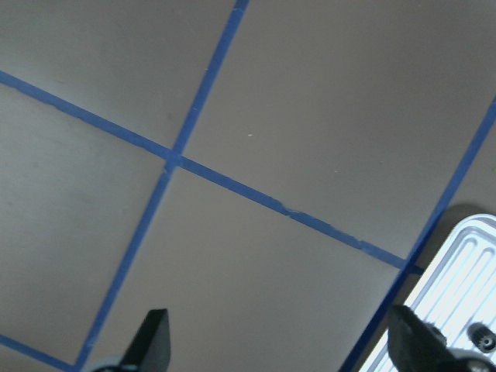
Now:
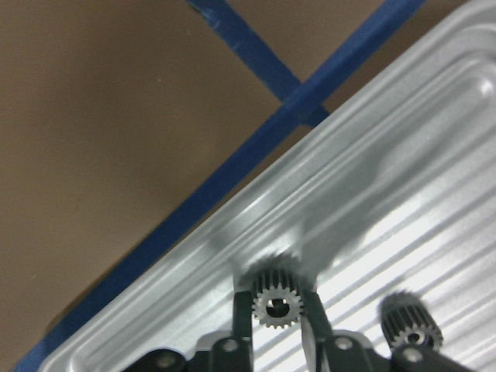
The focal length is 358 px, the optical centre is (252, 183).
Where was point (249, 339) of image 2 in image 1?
on the gripper
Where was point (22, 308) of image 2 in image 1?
out of view
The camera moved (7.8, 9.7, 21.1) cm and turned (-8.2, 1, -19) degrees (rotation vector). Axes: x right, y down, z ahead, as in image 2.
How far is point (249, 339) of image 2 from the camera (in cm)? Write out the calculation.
Match in image 1: it moves with the camera, so can't triangulate
Depth ≈ 12.1 cm
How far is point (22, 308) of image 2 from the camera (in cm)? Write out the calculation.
Match in image 1: out of view, so can't triangulate
Depth ≈ 16.8 cm
